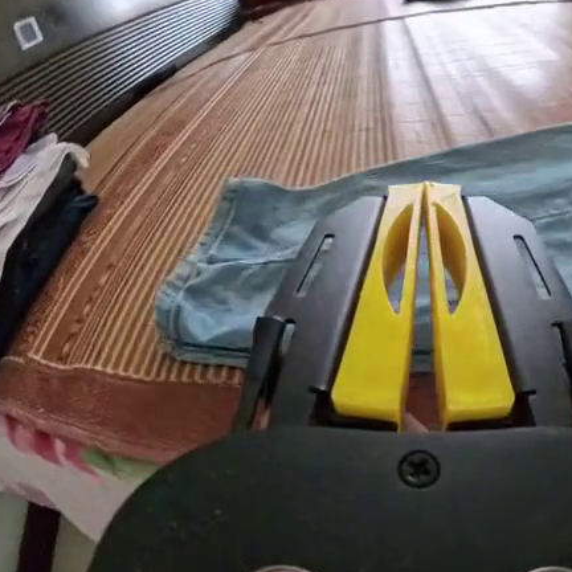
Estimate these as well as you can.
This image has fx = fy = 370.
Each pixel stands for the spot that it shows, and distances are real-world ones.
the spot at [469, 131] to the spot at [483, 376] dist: 53.3 cm
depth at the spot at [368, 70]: 77.5 cm
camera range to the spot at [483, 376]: 6.7 cm
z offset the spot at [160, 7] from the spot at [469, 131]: 110.3 cm
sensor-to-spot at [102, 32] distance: 129.4 cm
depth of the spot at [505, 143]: 40.5 cm
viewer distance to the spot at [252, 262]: 41.4 cm
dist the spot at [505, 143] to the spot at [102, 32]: 162.5 cm
